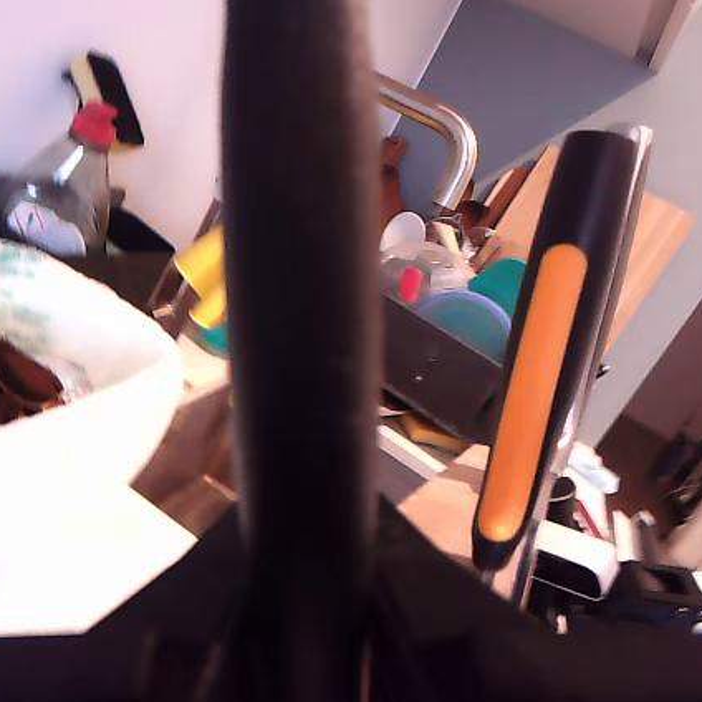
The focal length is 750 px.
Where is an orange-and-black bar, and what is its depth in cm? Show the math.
Pixel: (583, 235)
Opposite edges: (498, 568), (610, 131)
Apparent span = √((610 - 498)² + (568 - 131)²) = 451 px
True span ≈ 11.9 cm
Depth = focal length · true span / apparent span = 750 · 11.9 / 451 = 19.8 cm
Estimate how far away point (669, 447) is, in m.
4.33
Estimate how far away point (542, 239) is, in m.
0.20
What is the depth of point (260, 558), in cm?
8.7
